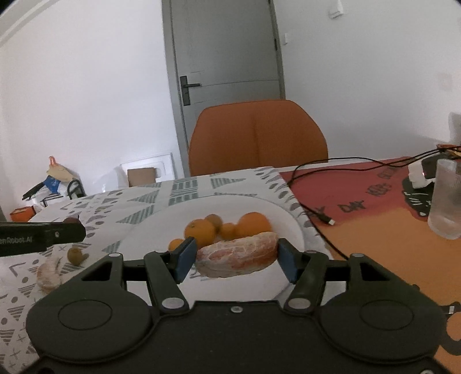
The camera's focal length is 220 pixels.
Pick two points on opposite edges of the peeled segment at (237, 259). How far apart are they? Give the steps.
Actual span ~ 2.2 cm
Edges: (234, 239), (241, 275)
Span in the image = sqrt((241 - 234)**2 + (275 - 239)**2) = 37 px
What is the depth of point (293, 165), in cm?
72.3
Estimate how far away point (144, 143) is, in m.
1.561
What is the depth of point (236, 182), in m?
0.435
